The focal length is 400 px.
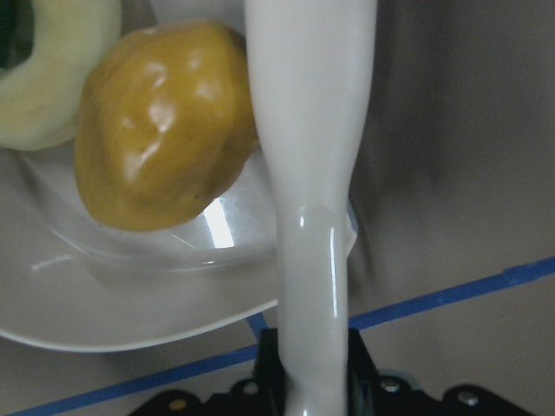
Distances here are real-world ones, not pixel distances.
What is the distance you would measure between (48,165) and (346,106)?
16.7 cm

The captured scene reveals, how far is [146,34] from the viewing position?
13.6 centimetres

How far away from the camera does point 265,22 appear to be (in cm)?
11.3

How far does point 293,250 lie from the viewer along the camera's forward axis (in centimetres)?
12.6

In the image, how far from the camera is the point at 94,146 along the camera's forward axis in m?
0.136

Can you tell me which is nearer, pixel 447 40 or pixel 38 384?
pixel 447 40

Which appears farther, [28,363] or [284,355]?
[28,363]

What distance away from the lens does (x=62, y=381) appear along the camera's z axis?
25.6 centimetres

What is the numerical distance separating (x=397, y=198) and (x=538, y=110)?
7.5 centimetres

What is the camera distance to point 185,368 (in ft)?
0.812

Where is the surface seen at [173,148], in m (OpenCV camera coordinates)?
(-0.036, -0.019, 0.131)

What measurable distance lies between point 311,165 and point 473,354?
0.584 feet

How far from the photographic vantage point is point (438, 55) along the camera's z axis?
0.586ft

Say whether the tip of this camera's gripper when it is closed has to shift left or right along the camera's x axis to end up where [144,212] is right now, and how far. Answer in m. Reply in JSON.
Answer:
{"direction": "left", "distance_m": 0.059}

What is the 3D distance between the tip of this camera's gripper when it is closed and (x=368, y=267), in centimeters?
7.1

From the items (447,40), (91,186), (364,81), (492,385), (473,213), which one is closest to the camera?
(364,81)

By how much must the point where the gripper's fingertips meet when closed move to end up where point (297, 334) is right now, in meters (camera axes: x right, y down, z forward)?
(-0.006, -0.019, -0.033)

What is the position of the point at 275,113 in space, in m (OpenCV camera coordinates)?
(-0.002, -0.028, 0.120)

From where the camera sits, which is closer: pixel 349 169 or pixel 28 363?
pixel 349 169

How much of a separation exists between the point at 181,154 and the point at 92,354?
0.177 metres

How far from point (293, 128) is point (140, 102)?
0.050 m

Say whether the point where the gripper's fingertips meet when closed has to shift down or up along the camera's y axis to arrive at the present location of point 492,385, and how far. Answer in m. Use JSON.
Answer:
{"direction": "down", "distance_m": 0.047}

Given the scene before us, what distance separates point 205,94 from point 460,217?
0.144 metres

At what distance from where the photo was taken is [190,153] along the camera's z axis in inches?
5.29

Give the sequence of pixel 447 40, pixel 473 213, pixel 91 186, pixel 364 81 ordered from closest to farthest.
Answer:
pixel 364 81 → pixel 91 186 → pixel 447 40 → pixel 473 213

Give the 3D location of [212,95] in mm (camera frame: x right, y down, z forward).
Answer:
(-22, -35, 128)

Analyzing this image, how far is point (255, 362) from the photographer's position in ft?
0.429
